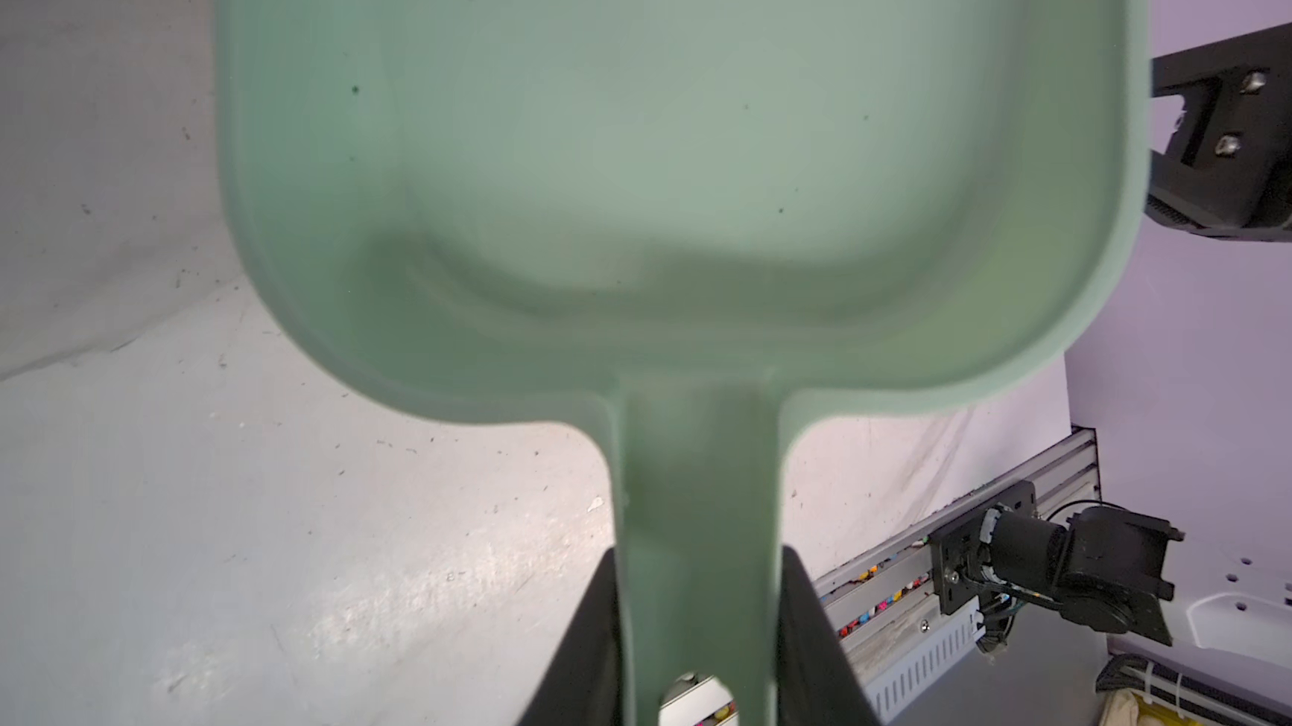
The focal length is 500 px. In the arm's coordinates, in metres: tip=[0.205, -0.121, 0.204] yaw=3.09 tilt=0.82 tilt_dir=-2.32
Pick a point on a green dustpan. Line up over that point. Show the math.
Green dustpan: pixel (682, 124)
Where the gripper would land: (698, 583)
Offset right in the picture ≈ -0.008 m
Offset up in the picture ≈ 0.080 m
Picture right, in the arm's axes = (cos(yaw), sin(yaw)) = (cos(3.09), sin(3.09)) = (-0.999, 0.052)
Picture up, in the arm's axes = (-sin(yaw), cos(yaw)) = (-0.052, -0.999)
Move = offset right × picture right + offset up × picture up = -0.008 × (-0.999, 0.052) + 0.080 × (-0.052, -0.999) = (0.004, -0.080) m
Target = tip + move = (0.205, -0.121) + (0.004, -0.080) = (0.209, -0.201) m
Length of the move = √(0.004² + (-0.080)²) = 0.080 m
Lined up already (within 0.02 m)? 0.080 ≥ 0.02, so no
